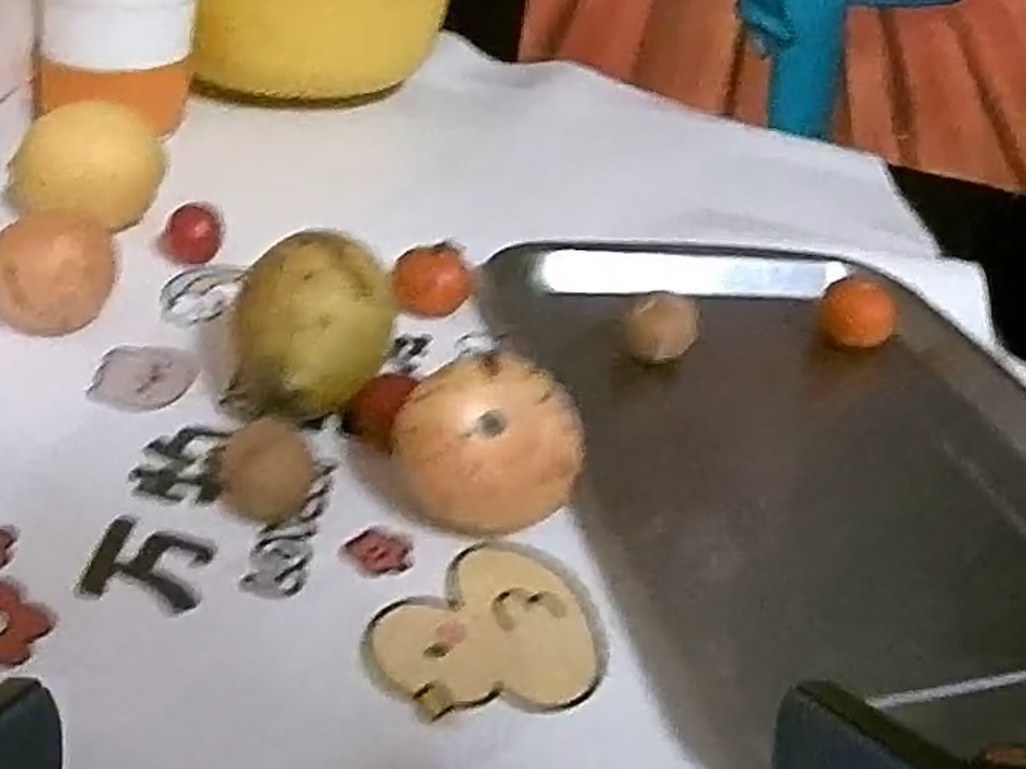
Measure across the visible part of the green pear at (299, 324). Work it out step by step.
True size ≈ 5.1 cm
Edge pixels: (228, 318), (393, 333)
Size in the image = √((393 − 228)² + (333 − 318)²) = 166 px
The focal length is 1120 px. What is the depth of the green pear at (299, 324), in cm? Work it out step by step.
Depth = focal length × true size / size in the image = 1120 × 5.1 / 166 = 34.4 cm
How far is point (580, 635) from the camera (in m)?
0.287
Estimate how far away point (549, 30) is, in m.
0.981
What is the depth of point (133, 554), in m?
0.292
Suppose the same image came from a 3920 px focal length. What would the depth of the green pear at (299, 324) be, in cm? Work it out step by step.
Depth = focal length × true size / size in the image = 3920 × 5.1 / 166 = 120.4 cm
